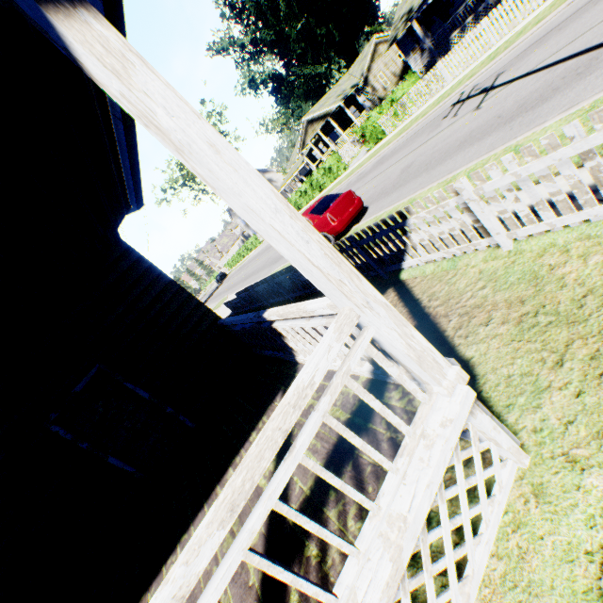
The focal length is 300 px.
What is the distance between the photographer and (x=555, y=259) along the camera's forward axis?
142 inches

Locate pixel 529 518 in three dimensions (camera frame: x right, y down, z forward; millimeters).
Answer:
(1683, 1607, 2230)

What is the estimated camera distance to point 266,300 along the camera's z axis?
1312cm

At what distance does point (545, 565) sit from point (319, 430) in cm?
187

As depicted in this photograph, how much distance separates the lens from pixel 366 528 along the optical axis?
1896 mm

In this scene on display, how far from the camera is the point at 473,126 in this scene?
9031mm

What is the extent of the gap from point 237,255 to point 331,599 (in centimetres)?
5743

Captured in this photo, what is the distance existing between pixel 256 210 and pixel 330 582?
2396 mm

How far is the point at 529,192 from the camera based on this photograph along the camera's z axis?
3.56 metres

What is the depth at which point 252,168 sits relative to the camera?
5.47ft

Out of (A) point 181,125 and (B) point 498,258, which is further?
(B) point 498,258

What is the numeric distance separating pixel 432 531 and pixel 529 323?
2.40m

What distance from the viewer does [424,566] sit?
79.5 inches

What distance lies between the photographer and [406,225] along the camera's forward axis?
5023mm

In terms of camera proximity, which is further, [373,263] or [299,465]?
[373,263]

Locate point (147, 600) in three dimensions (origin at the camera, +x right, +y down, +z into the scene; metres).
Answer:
(-1.74, 3.38, 3.41)

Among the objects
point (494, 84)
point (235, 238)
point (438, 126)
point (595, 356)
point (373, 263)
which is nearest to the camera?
point (595, 356)

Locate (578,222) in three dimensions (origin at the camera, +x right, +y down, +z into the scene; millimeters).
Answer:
(3235, -920, 3527)

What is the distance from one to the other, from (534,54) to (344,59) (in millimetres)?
76091

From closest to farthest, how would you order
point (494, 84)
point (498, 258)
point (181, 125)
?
point (181, 125), point (498, 258), point (494, 84)

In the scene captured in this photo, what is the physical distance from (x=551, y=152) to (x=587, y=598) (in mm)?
3692

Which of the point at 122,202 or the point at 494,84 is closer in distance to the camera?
the point at 122,202

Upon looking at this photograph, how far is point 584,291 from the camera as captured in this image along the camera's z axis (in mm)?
3070
